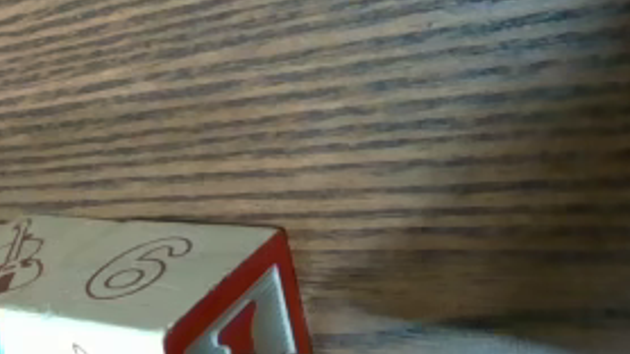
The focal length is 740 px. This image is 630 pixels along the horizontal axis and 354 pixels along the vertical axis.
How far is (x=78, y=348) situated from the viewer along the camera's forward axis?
0.304ft

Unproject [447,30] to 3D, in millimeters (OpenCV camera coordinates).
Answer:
(15, -17, 86)

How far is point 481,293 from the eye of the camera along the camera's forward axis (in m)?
0.098

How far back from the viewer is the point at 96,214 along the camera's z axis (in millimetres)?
127

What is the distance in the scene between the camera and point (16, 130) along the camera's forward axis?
12.8 cm

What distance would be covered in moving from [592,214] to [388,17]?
0.033 metres

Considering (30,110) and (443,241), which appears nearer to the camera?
(443,241)

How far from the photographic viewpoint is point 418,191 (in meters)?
0.096

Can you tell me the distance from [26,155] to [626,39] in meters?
0.100

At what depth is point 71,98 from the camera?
0.119m

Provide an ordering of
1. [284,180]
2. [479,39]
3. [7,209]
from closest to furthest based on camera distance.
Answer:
[479,39], [284,180], [7,209]

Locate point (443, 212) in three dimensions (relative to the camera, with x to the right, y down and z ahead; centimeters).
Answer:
(1.6, 0.4, 9.6)

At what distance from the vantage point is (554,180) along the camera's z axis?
0.088 metres

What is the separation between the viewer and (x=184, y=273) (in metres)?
0.100

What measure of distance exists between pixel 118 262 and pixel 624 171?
6.8 centimetres

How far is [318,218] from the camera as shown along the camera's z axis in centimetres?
10.5

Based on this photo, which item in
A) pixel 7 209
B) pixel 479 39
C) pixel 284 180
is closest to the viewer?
pixel 479 39

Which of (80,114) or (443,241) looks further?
(80,114)

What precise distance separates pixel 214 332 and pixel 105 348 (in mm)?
14

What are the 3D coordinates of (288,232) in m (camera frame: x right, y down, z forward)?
(-0.004, 0.008, 0.108)

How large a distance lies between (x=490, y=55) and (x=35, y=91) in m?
0.077

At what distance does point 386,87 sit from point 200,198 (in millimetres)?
37
